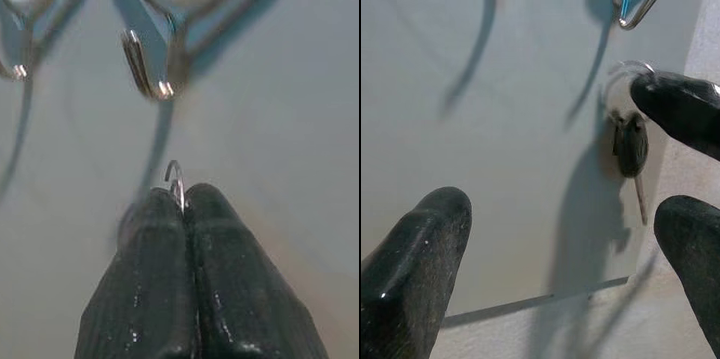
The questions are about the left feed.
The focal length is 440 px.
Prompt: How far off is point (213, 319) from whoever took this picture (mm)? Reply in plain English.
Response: Measured from the camera, point (213, 319) is 61 millimetres away.

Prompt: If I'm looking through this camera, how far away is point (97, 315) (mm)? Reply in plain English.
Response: From where the picture was taken, point (97, 315) is about 61 millimetres away.

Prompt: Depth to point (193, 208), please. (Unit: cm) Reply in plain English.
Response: The z-distance from the camera to point (193, 208) is 8.5 centimetres.

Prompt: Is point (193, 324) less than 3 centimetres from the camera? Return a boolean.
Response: false

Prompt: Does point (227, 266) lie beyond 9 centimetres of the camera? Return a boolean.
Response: false

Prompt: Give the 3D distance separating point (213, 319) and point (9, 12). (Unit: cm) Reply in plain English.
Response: Measured point to point, point (213, 319) and point (9, 12) are 14.5 centimetres apart.

